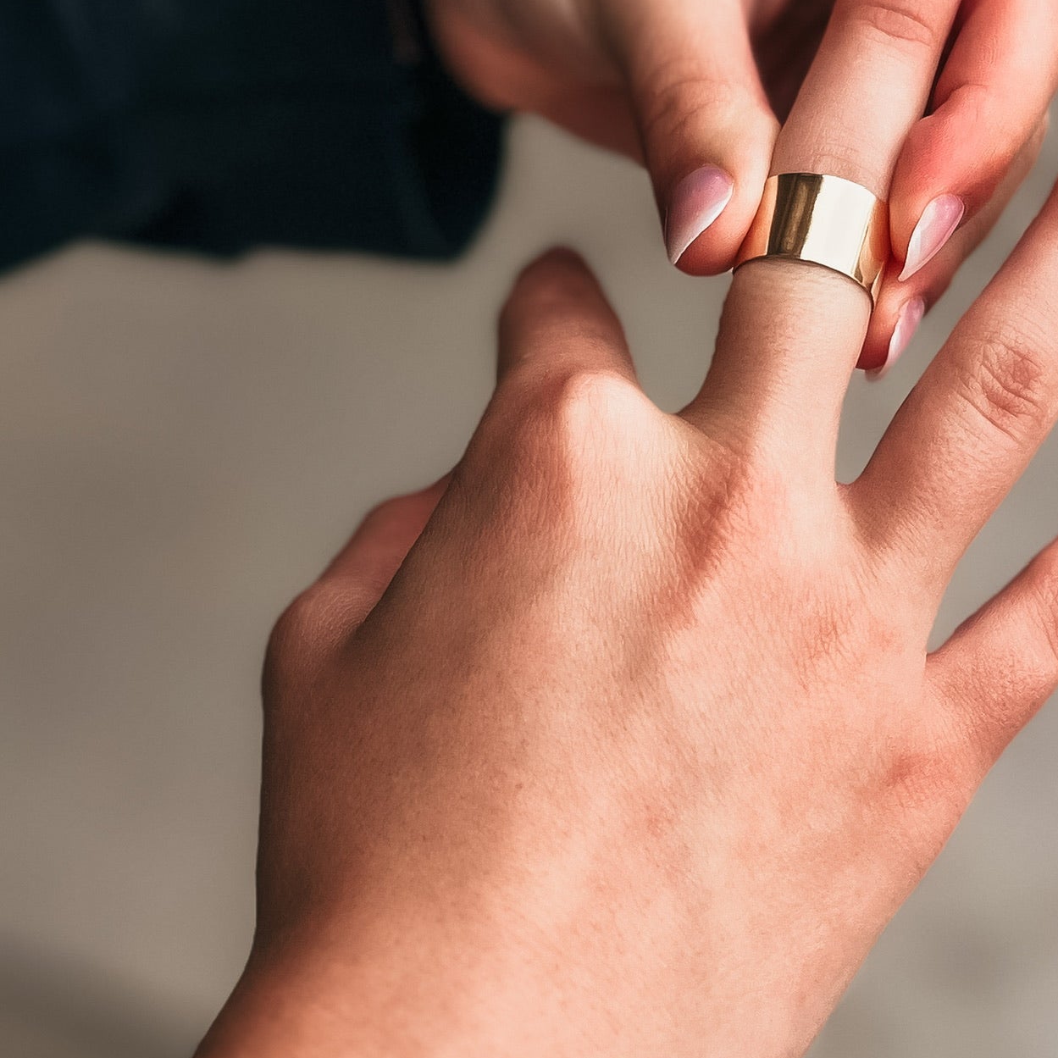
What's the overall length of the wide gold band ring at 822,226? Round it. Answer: around 2 cm
